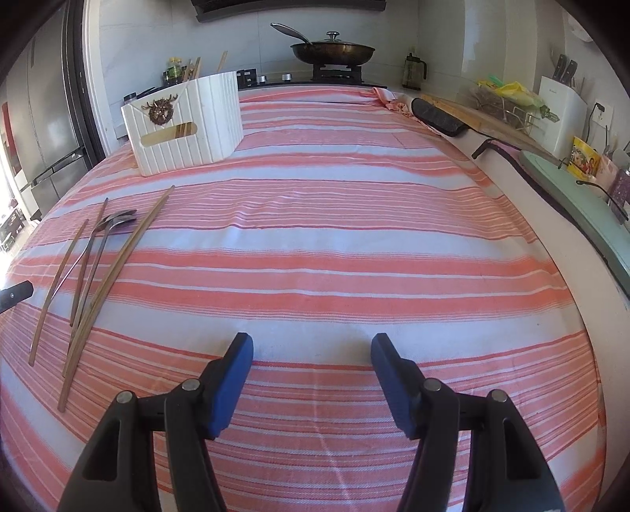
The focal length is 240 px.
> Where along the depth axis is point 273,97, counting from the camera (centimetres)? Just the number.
54.9
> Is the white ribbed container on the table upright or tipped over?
Upright
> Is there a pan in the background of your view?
Yes, there is a dark pan at the back of the scene.
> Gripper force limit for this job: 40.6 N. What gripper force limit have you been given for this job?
The gripper force limit is 40.6 N.
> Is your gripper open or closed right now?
Your gripper is open.
